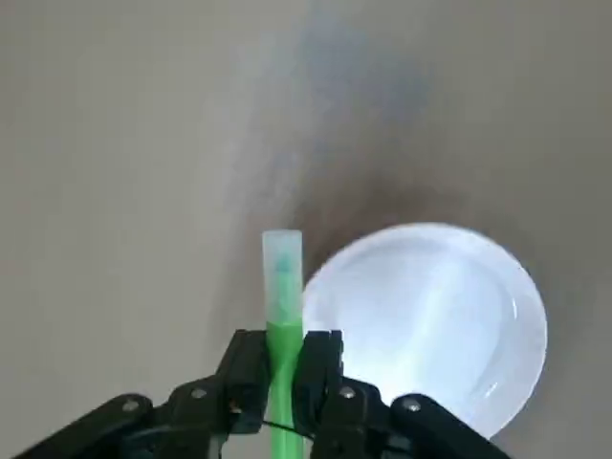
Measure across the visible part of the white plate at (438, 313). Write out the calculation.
Actual span ≈ 17.4 cm
Edge pixels: (313, 277), (544, 356)
Apparent span = sqrt((544 - 313)^2 + (356 - 277)^2) = 244 px
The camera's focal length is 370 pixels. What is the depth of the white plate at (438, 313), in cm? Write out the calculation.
Depth = focal length * actual span / apparent span = 370 * 17.4 / 244 = 26.4 cm
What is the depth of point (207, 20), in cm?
23.1
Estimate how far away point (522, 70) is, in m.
0.239
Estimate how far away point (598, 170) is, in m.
0.252
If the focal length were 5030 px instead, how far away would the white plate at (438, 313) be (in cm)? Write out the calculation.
Depth = focal length * actual span / apparent span = 5030 * 17.4 / 244 = 358.7 cm
